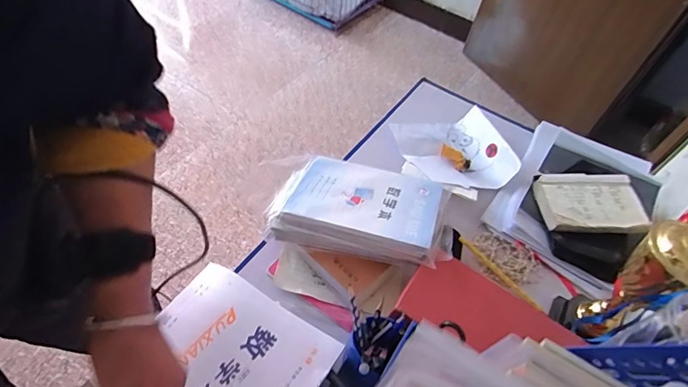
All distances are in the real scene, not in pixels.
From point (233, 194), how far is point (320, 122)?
0.449 metres

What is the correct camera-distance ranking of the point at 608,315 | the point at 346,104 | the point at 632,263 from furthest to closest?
the point at 346,104
the point at 608,315
the point at 632,263

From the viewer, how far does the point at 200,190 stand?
1.337m

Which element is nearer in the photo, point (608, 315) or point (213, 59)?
point (608, 315)

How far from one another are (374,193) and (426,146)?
214 millimetres

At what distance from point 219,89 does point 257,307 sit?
1.251m

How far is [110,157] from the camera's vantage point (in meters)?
0.318

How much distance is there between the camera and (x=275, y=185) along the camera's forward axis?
137.3cm

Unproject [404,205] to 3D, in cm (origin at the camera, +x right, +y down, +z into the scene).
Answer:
(8.7, 1.7, 60.5)

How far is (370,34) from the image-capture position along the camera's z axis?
188.0 centimetres

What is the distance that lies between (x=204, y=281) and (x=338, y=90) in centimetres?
125.7

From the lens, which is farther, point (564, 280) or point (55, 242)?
point (564, 280)

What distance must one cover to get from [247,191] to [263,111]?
0.377m

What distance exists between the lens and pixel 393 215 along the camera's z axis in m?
0.589

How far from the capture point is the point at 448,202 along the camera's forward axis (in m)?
0.662

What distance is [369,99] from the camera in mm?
1664

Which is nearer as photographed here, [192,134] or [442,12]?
[192,134]

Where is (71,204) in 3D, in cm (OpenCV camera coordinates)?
(-21.6, 0.8, 33.1)

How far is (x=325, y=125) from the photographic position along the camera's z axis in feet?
5.196

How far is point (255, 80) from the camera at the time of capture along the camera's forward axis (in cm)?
168.3

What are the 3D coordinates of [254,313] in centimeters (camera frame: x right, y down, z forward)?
(-11.6, 15.6, 54.3)

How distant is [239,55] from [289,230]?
1373mm

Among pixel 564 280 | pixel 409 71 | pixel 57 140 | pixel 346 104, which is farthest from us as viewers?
pixel 409 71
